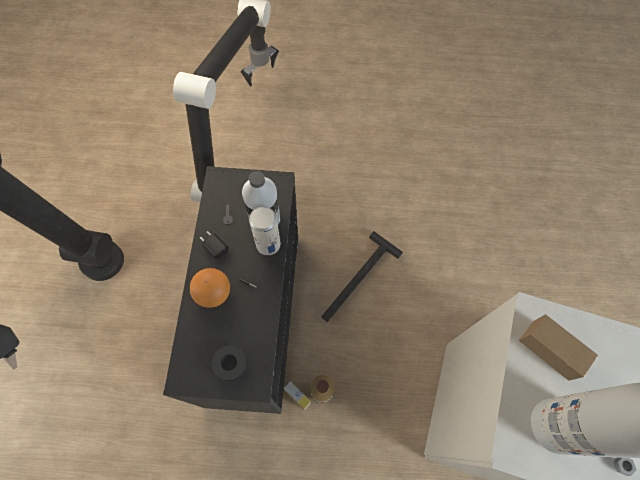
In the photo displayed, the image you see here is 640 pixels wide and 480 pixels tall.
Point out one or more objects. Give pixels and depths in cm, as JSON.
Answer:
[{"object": "hammer", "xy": [362, 272], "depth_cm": 138.9}, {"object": "bottle", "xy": [322, 389], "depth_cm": 115.2}]

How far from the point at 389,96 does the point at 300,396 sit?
107.4 cm

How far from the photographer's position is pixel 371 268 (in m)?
1.41

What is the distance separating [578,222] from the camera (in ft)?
4.91

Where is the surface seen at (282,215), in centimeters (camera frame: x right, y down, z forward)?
(-8.5, -5.5, 106.2)

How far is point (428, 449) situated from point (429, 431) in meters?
0.05

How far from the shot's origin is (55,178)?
152.5 cm

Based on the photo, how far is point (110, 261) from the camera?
1379mm

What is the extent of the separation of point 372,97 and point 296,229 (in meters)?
0.62

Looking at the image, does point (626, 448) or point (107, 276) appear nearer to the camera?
point (626, 448)

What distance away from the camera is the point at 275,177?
43.34 inches

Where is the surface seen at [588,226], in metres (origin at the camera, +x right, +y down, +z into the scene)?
(0.851, -0.043, 1.491)

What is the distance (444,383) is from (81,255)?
102.2cm

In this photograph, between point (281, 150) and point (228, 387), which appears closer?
point (228, 387)

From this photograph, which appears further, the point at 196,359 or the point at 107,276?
the point at 107,276

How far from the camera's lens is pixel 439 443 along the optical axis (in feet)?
3.62

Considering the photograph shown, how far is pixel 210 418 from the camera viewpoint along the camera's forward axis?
1.25m

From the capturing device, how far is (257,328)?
960 mm
